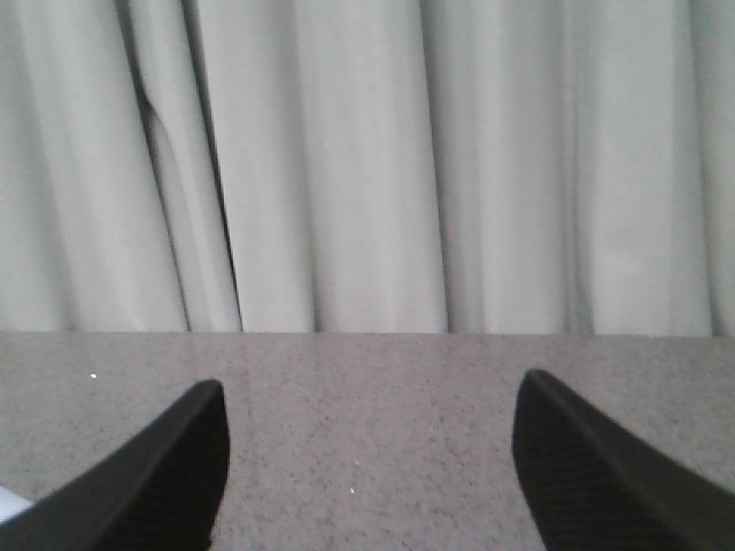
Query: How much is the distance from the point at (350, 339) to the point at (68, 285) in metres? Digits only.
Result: 0.407
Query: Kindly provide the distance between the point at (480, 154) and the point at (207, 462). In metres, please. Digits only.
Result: 0.570
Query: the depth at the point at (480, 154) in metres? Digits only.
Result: 0.627
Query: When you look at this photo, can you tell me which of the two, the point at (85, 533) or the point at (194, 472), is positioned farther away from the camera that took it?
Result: point at (194, 472)
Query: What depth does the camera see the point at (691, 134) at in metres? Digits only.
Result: 0.576
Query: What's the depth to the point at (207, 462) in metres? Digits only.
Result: 0.100
